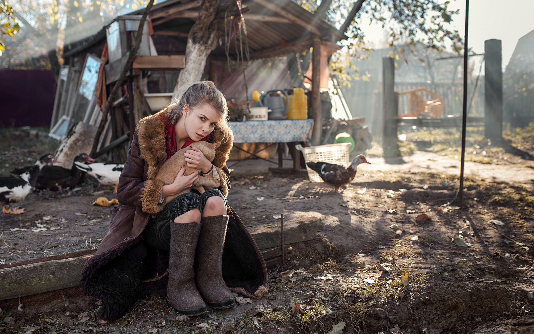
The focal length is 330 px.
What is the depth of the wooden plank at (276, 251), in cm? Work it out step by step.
Edges: (262, 256), (291, 250)
True size ≈ 21.4 cm
Size in the image = sqrt((291 - 262)^2 + (256 - 250)^2) = 30 px
Distance from the camera = focal length * true size / size in the image = 330 * 21.4 / 30 = 235.4 cm
